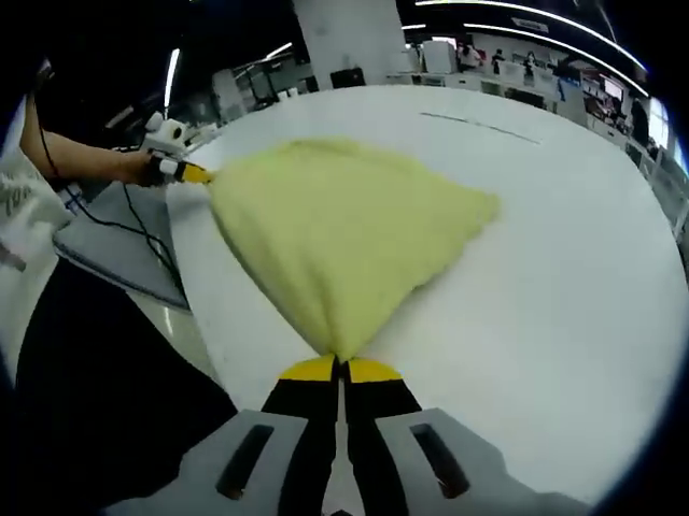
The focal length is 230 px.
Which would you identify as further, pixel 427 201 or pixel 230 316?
pixel 427 201

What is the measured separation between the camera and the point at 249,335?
14.7 centimetres

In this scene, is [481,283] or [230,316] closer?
[481,283]

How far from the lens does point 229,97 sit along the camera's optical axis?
16.057ft

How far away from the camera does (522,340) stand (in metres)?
0.100

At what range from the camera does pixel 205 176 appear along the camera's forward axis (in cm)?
31.3

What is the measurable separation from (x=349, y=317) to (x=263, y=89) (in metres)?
7.550

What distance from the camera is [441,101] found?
53.0 centimetres

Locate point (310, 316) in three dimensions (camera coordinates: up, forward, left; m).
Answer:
(-0.038, 0.143, 0.020)

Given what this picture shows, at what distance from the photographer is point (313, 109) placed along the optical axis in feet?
2.431

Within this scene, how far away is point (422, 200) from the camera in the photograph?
19.6 cm

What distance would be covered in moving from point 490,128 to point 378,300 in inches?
17.55

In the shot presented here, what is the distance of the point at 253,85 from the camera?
16.621 ft

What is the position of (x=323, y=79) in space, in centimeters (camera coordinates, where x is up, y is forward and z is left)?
(258.9, 254.5, 26.1)

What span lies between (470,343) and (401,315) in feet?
0.159

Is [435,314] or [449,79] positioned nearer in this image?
[435,314]

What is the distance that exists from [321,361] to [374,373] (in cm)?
2.8
